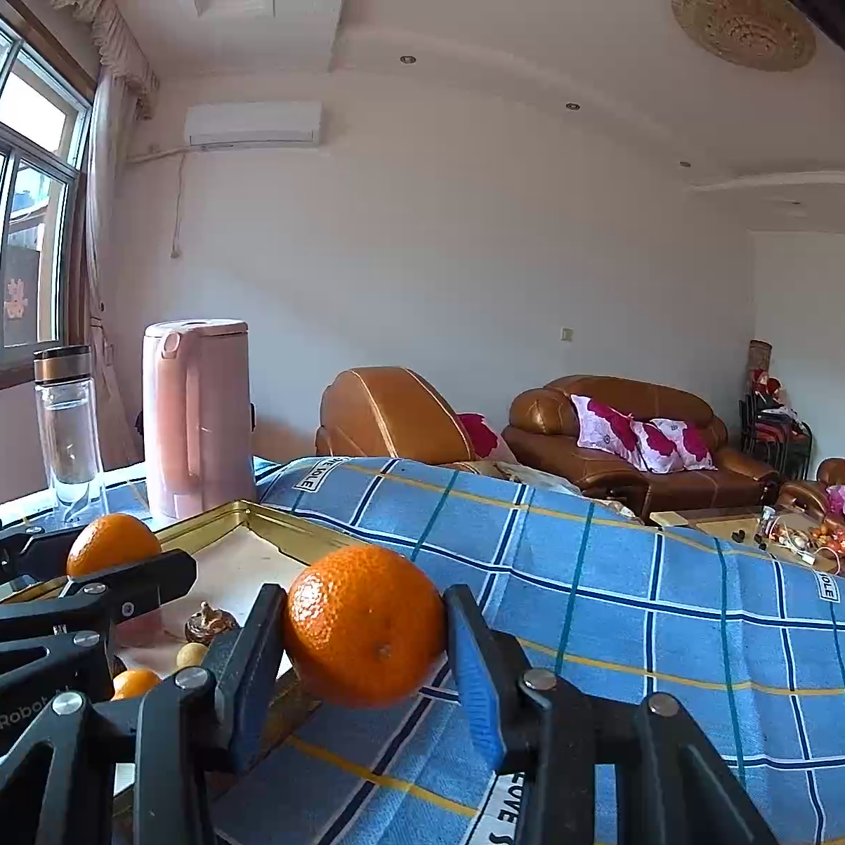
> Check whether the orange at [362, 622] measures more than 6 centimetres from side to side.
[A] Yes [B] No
B
